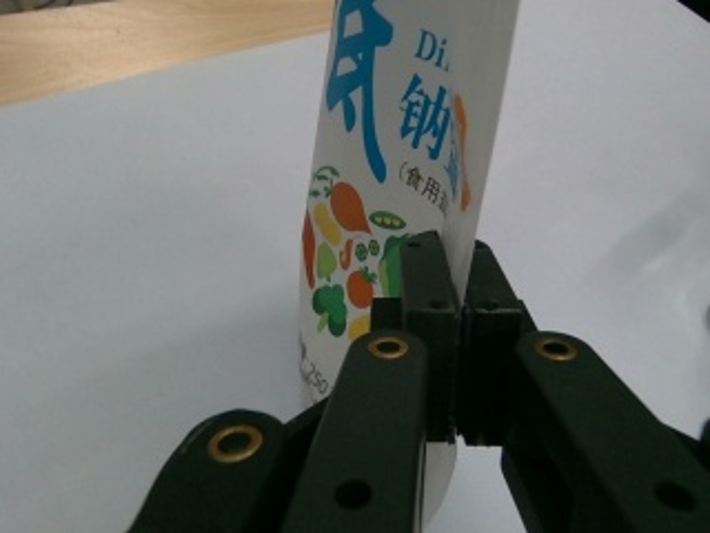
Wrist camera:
* **pixel column 538, row 478 depth from viewpoint:** 7.0 centimetres
* **less depth (pixel column 262, row 45 vs pixel column 582, row 294):** pixel column 582, row 294
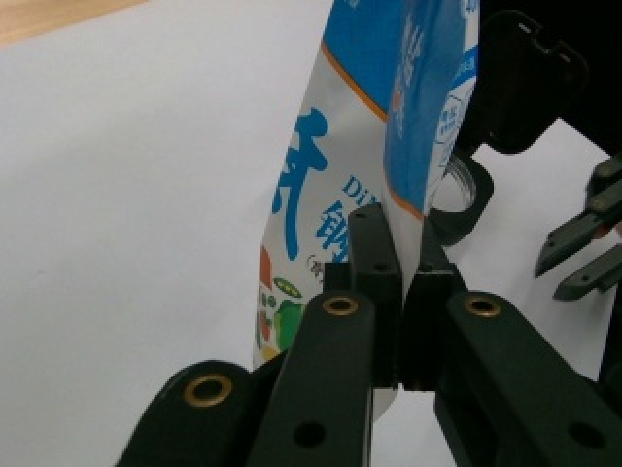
* **pixel column 461, row 232 depth from viewpoint:** 24.4 centimetres
* **less depth (pixel column 133, row 94 vs pixel column 18, row 174):** pixel column 18, row 174
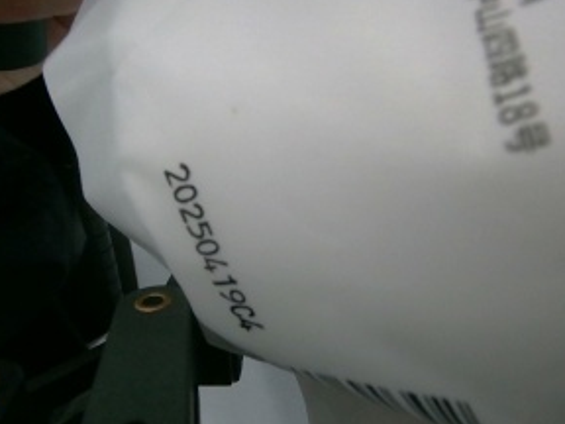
* **pixel column 144, row 342 depth from viewpoint:** 7.8 centimetres
* **less depth (pixel column 301, row 0 vs pixel column 134, row 330):** pixel column 301, row 0
